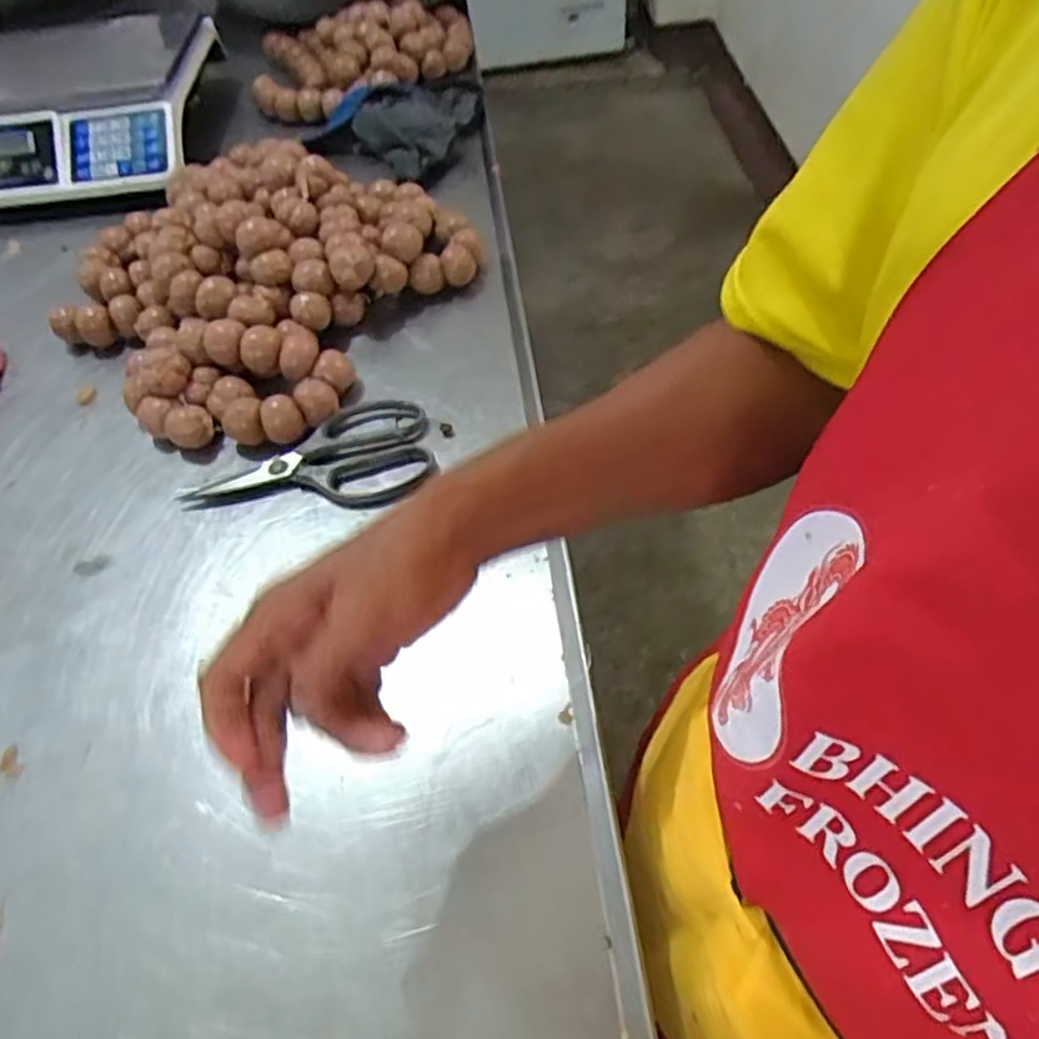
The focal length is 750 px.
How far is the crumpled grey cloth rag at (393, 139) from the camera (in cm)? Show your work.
Edges: (305, 142), (478, 127)
Physical span ≈ 21.7 cm
Span in pixels = sqrt((478 - 305)^2 + (142 - 127)^2) = 174 px
Depth = focal length * physical span / span in pixels = 750 * 21.7 / 174 = 93.5 cm
